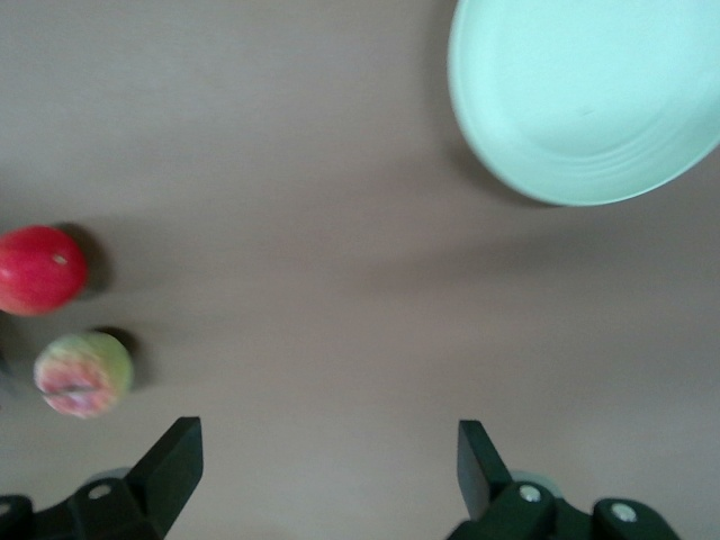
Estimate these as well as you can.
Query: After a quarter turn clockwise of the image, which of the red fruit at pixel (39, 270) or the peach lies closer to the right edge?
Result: The red fruit.
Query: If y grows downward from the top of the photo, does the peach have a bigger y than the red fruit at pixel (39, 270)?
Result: Yes.
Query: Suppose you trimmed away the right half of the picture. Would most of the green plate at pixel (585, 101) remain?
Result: No.
